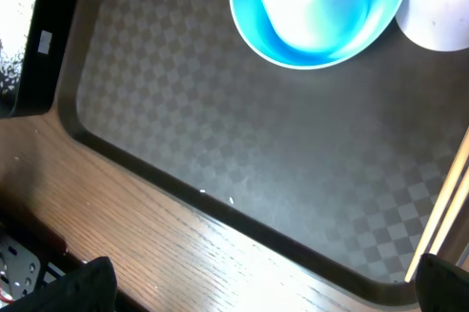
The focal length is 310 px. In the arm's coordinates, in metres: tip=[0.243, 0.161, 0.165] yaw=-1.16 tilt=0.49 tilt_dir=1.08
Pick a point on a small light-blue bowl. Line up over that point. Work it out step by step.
Small light-blue bowl: pixel (262, 38)
Where the gripper would land: (324, 201)
Offset right in the image ≈ -0.043 m
Offset up in the image ≈ 0.126 m
Image right, in the arm's axes = (cos(yaw), sin(yaw)) = (cos(-1.16), sin(-1.16)) = (0.399, -0.917)
Image up, in the arm's axes = (-sin(yaw), cos(yaw)) = (0.917, 0.399)
Move = offset right × image right + offset up × image up = -0.043 × (0.399, -0.917) + 0.126 × (0.917, 0.399) = (0.098, 0.090) m
Target = tip + move = (0.243, 0.161) + (0.098, 0.090) = (0.341, 0.251) m
Length of the move = √(0.098² + 0.090²) = 0.133 m
Lined up to begin with (within 0.02 m)? 0.133 ≥ 0.02, so no
